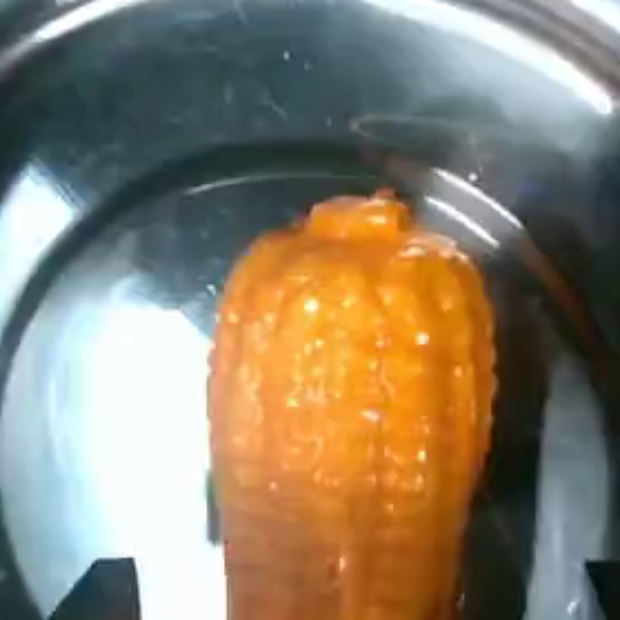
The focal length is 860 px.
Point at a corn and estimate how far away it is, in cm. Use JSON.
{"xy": [350, 432], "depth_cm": 12.1}
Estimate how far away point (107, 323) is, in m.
0.180
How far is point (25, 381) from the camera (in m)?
0.184
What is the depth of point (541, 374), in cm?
16.8
